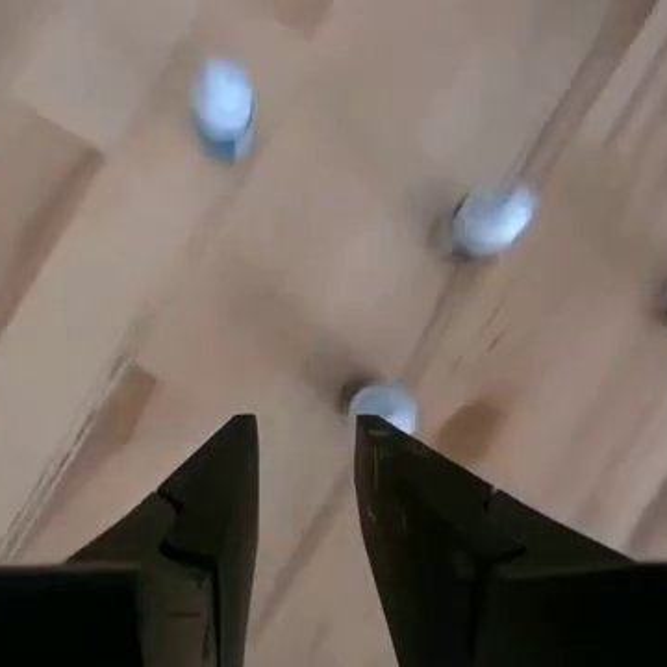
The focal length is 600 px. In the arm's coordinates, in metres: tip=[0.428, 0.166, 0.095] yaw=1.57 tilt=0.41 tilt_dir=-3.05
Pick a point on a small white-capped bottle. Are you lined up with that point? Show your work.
Small white-capped bottle: pixel (386, 401)
Spot straight below the gripper: (296, 404)
Gap right in the image ≈ 0.024 m
Gap up in the image ≈ 0.003 m
Image right, in the arm's axes = (cos(yaw), sin(yaw)) = (cos(1.57), sin(1.57)) = (0.001, 1.000)
Image up, in the arm's axes = (-sin(yaw), cos(yaw)) = (-1.000, 0.001)
Move = gap right × image right + gap up × image up = 0.024 × (0.001, 1.000) + 0.003 × (-1.000, 0.001) = (-0.003, 0.024) m
New position = tip + move = (0.428, 0.166) + (-0.003, 0.024) = (0.425, 0.190) m
Distance to move = √((-0.003)² + 0.024²) = 0.024 m
Lined up (within 0.02 m)? 0.024 ≥ 0.02, so no
